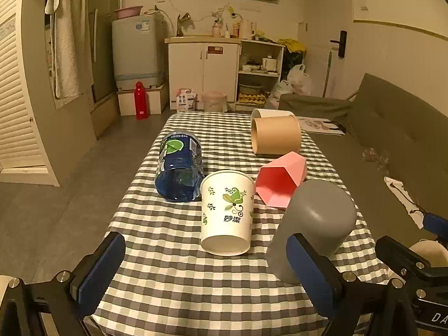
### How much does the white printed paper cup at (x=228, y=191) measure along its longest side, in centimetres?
approximately 10 centimetres

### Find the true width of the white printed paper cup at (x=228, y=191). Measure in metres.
approximately 0.06 metres

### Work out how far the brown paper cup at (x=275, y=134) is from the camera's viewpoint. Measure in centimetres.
approximately 35 centimetres

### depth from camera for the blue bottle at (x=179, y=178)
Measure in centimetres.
approximately 26 centimetres

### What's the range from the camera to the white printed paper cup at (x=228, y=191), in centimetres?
approximately 22 centimetres

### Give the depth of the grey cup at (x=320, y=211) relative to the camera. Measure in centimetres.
approximately 14 centimetres

